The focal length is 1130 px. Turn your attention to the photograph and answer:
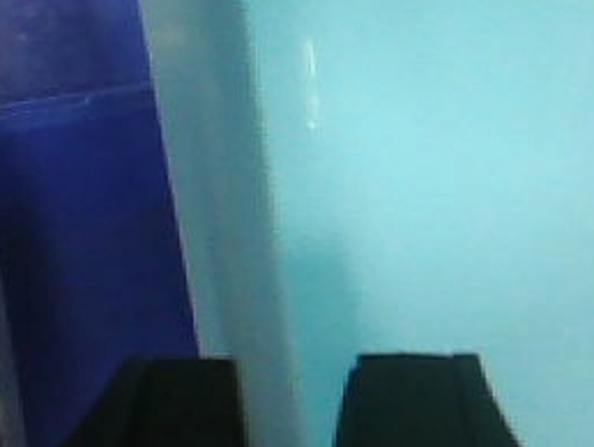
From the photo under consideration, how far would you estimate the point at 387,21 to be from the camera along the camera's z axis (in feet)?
0.69

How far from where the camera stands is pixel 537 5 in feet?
0.68

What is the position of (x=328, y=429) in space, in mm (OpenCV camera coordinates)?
(3, 19, 107)

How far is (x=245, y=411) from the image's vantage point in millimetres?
101

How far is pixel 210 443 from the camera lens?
96 millimetres

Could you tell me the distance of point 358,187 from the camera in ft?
0.69

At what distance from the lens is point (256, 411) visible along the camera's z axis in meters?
0.10

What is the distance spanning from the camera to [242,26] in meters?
0.12

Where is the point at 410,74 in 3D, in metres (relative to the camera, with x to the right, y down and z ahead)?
(0.021, -0.027, 0.209)

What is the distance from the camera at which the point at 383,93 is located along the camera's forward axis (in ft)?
0.69

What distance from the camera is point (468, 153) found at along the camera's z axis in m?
0.21
